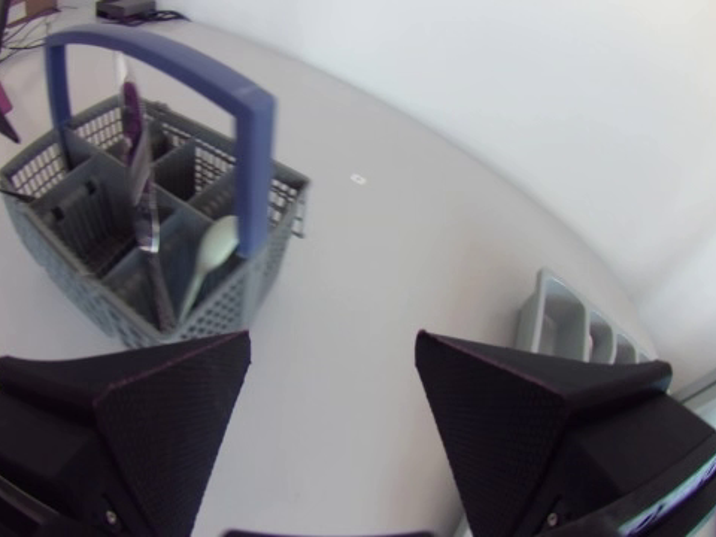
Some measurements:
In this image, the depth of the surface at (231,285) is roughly 0.17 metres.
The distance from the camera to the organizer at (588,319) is 0.35 metres.
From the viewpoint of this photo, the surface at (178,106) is 0.42 metres away.
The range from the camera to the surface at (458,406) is 0.09 metres.
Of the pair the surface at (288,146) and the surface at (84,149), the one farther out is the surface at (288,146).
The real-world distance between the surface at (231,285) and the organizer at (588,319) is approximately 0.40 metres.
